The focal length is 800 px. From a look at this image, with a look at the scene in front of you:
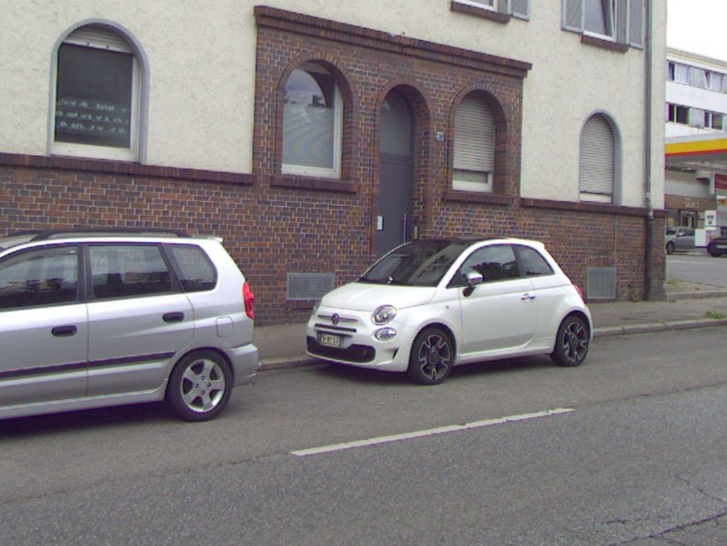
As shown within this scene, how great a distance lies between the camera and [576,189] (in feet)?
55.2

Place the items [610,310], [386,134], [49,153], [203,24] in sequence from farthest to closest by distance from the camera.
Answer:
[610,310]
[386,134]
[203,24]
[49,153]

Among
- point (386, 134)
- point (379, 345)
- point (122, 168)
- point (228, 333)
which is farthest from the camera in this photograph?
point (386, 134)

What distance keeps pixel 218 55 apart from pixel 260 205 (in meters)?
2.18

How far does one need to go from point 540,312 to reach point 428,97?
5284mm

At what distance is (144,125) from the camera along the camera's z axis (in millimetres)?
10510

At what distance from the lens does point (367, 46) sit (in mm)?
12838

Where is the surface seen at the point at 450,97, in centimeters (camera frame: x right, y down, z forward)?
(145, -289, 1401)

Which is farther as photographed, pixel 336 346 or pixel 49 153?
pixel 49 153

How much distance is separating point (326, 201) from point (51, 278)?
6277mm

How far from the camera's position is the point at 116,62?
37.5 ft

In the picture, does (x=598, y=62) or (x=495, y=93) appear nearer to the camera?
(x=495, y=93)

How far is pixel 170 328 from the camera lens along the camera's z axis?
630cm

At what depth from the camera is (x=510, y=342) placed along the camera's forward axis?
31.1 ft

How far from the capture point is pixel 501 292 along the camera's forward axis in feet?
30.5

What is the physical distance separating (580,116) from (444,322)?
9.26 metres

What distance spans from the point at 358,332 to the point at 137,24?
5170mm

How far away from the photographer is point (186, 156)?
10893 millimetres

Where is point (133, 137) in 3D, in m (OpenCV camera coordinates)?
(-3.11, -1.76, 10.50)

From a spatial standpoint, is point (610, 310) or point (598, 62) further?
point (598, 62)

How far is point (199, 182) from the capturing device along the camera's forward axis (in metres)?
11.0

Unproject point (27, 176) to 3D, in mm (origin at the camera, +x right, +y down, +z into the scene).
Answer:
(-4173, -1135, 9421)

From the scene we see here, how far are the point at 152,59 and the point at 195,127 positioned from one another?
1.08 metres
